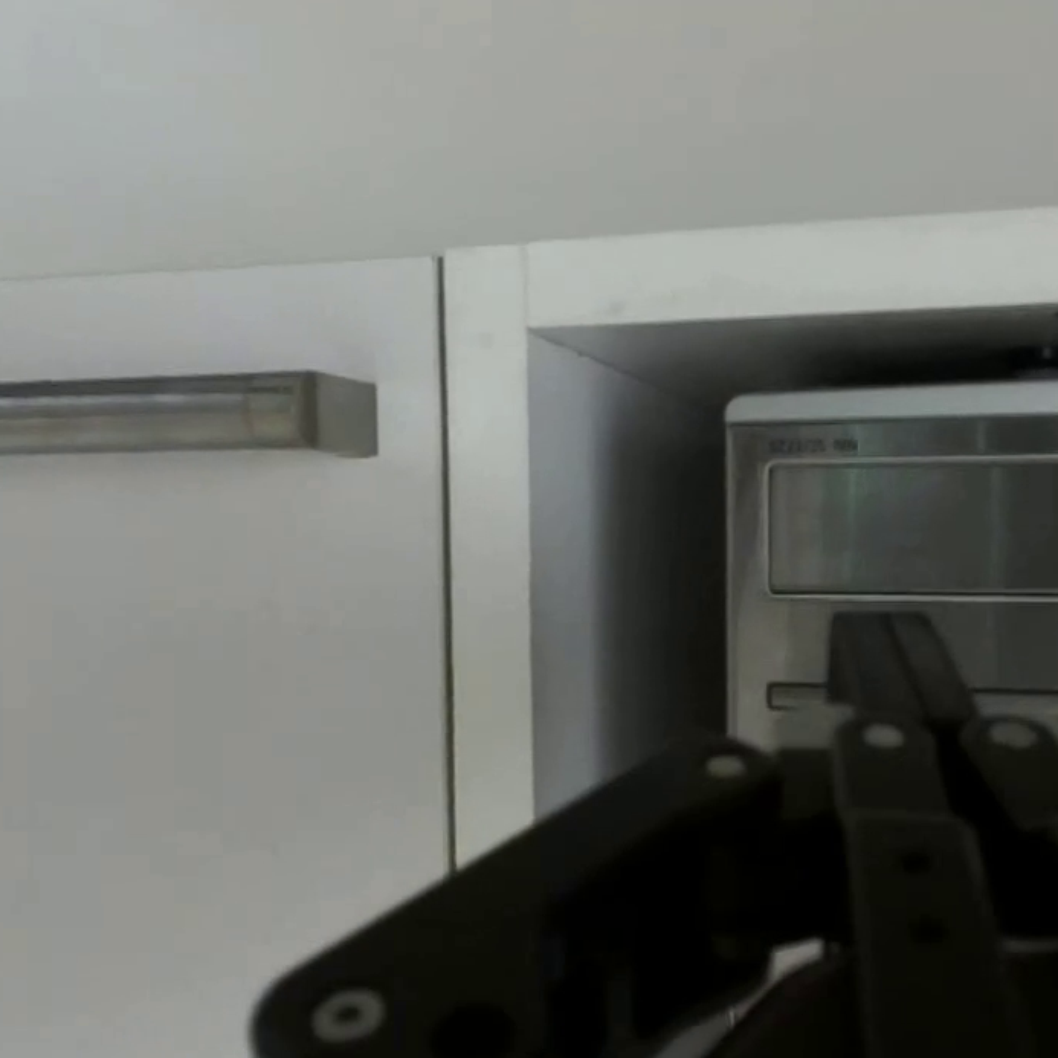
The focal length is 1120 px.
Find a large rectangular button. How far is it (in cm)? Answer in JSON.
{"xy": [930, 530], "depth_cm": 24.0}
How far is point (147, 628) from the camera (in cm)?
26.9
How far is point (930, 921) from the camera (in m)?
0.090
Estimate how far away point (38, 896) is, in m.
0.280
